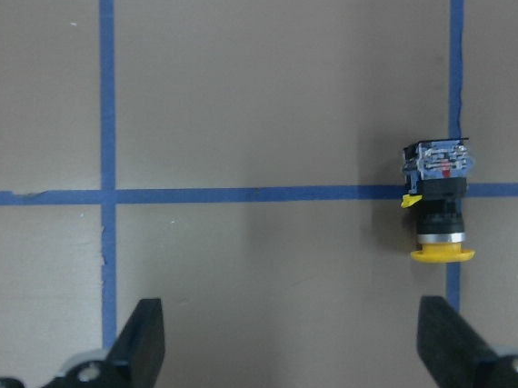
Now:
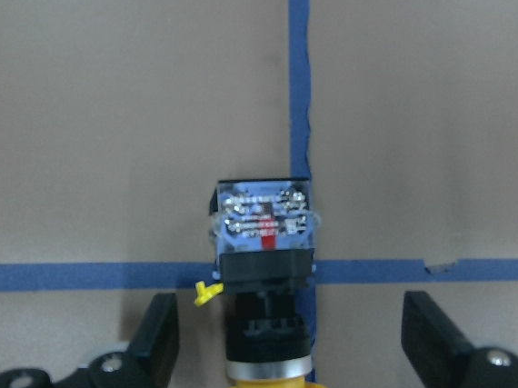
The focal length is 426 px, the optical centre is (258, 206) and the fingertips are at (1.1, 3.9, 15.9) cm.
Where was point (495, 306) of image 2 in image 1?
out of view
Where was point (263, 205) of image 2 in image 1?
[443, 154]
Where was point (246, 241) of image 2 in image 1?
[434, 173]
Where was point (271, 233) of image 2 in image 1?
[448, 168]
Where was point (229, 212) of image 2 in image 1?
[425, 157]
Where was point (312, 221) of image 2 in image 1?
[469, 162]
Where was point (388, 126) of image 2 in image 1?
[512, 99]
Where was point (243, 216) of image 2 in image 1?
[433, 160]
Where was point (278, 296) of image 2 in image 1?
[448, 202]
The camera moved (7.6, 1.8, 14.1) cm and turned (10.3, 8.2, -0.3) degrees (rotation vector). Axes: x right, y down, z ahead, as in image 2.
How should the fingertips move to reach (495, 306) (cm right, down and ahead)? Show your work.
Same point in image 1: out of view, so can't triangulate
Estimated depth ≈ 18.9 cm
Right of the camera = (x − centre x) × depth / focal length = (495 − 258) × 18.9 / 426 = 10.5 cm
Down from the camera = (y − centre y) × depth / focal length = (306 − 206) × 18.9 / 426 = 4.4 cm
From the fingertips = (right, down, depth) − fingertips = (10.5, 4.4, 18.9) − (1.1, 3.9, 15.9) = (9.4, 0.5, 3.0) cm
Between the fingers? no
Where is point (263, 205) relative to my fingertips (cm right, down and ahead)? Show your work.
Same point in image 1: (443, 154)
Lens distortion: small
Without the rotation = (443, 154) rotated by (-10.3, -8.2, 0.3) degrees = (374, 232)
Disparity in x = 374 − 263 = 111 px
Pixels from centre = 374 − 258 = 116 px
Depth = (focal length × move right − pixels from centre × move ahead) / disparity = (426 × 7.6 − 116 × 14.1) / 111 = (3237.6 − 1635.6) / 111 = 1602 / 111 = 14.4 cm
Right of the camera = (x − centre x) × depth / focal length = (263 − 258) × 14.4 / 426 = 0.2 cm
Down from the camera = (y − centre y) × depth / focal length = (205 − 206) × 14.4 / 426 = 0.0 cm
From the fingertips = (right, down, depth) − fingertips = (0.2, 0.0, 14.4) − (1.1, 3.9, 15.9) = (-0.9, -3.9, -1.5) cm
Between the fingers? no
